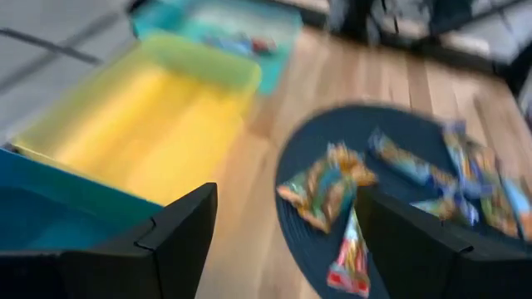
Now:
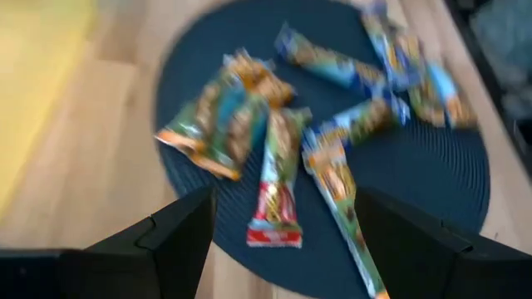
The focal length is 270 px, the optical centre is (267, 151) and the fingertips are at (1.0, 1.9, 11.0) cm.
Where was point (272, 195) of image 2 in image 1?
[351, 249]
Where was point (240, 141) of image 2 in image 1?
[333, 206]
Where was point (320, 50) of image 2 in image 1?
[402, 152]
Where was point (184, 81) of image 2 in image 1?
[299, 156]
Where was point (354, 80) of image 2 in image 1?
[429, 180]
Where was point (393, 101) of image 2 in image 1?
[463, 204]
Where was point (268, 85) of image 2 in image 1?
[358, 170]
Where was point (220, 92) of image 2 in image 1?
[323, 169]
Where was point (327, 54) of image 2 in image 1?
[406, 156]
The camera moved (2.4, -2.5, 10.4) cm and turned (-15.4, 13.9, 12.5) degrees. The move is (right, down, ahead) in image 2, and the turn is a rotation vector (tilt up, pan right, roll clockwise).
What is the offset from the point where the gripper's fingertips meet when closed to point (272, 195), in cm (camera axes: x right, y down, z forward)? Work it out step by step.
Same point in image 1: (351, 249)
Lens distortion: small
Without the rotation = (351, 249) rotated by (15.4, -13.9, -12.5) degrees = (290, 159)
Parallax in y = 159 - 195 = -36 px
Pixels from centre = 159 - 151 = 8 px
Depth = (focal length * move down - pixels from centre * move ahead) / parallax = (270 * (-2.5) - 8 * 10.4) / (-36) = (-675 - 83.2) / (-36) = -758.2 / (-36) = 21.1 cm
Right of the camera = (x - centre x) * depth / focal length = (272 - 267) * 21.1 / 270 = 0.4 cm
Down from the camera = (y - centre y) * depth / focal length = (195 - 151) * 21.1 / 270 = 3.4 cm
Offset = (right, down, depth) - fingertips = (0.4, 3.4, 21.1) - (1.0, 1.9, 11.0) = (-0.6, 1.5, 10.1) cm
Between the fingers? no
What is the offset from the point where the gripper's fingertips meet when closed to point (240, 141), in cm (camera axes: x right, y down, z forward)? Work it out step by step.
Same point in image 1: (333, 206)
Lens distortion: small
Without the rotation = (333, 206) rotated by (15.4, -13.9, -12.5) degrees = (268, 124)
Parallax in x = 268 - 240 = 28 px
Pixels from centre = 268 - 267 = 1 px
Depth = (focal length * move right - pixels from centre * move ahead) / parallax = (270 * 2.4 - 1 * 10.4) / 28 = (648 - 10.4) / 28 = 637.6 / 28 = 22.8 cm
Right of the camera = (x - centre x) * depth / focal length = (240 - 267) * 22.8 / 270 = -2.3 cm
Down from the camera = (y - centre y) * depth / focal length = (141 - 151) * 22.8 / 270 = -0.8 cm
Offset = (right, down, depth) - fingertips = (-2.3, -0.8, 22.8) - (1.0, 1.9, 11.0) = (-3.3, -2.7, 11.8) cm
Between the fingers? no
